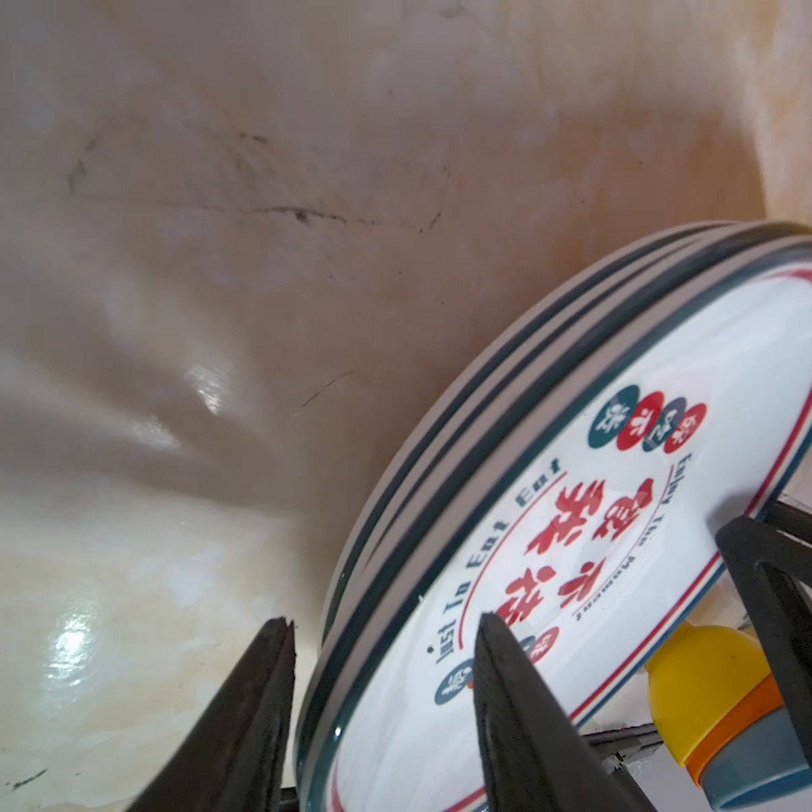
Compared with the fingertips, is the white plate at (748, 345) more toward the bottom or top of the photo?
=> top
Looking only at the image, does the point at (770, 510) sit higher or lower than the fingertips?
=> higher
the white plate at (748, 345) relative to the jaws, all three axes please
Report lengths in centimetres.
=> right: 10.0; up: 4.3; forward: 5.0
